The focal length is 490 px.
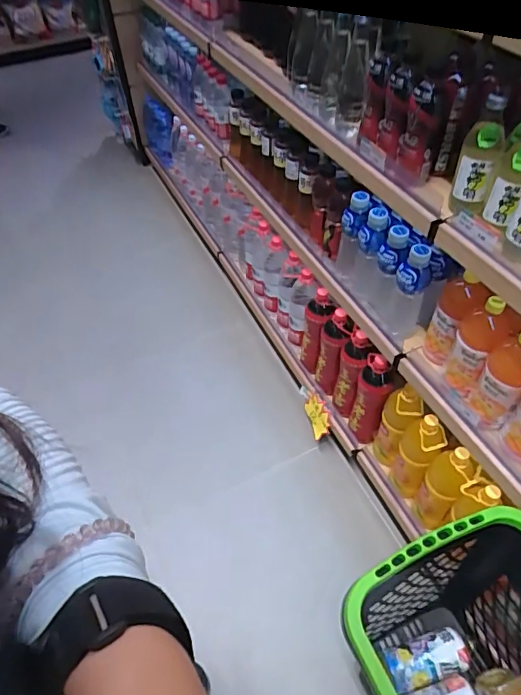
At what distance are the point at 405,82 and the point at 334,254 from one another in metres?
0.516

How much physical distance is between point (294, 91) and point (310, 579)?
1337 millimetres

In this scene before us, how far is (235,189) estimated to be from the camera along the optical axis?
198.7 cm

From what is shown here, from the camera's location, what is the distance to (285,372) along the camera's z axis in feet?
5.566

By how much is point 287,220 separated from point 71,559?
4.585 ft

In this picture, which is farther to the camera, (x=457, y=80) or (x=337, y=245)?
(x=337, y=245)

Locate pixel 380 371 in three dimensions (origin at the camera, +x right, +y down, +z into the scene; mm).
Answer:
(297, 59, 1206)

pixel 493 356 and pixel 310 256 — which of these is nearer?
pixel 493 356

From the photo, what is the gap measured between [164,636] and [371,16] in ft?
3.263

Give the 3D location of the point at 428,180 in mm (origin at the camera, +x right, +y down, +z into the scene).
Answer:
(309, -308, 899)

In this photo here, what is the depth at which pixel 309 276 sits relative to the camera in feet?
4.813

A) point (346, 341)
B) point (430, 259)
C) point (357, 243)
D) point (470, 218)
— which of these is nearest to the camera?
point (470, 218)

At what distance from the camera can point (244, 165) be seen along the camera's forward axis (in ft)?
5.974

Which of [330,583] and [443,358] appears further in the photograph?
[330,583]

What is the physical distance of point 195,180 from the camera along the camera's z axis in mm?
2369

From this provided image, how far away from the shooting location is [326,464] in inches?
59.92

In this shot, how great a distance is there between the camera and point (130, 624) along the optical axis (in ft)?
0.613

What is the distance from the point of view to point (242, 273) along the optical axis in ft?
6.564

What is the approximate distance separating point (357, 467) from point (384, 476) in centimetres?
12.3

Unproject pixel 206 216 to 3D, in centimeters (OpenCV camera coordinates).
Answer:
(-26.1, -63.5, 236.6)

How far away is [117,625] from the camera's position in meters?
0.182

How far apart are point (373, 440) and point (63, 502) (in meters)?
1.234

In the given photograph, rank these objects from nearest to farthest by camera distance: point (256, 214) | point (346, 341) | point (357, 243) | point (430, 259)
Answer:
point (430, 259) → point (357, 243) → point (346, 341) → point (256, 214)
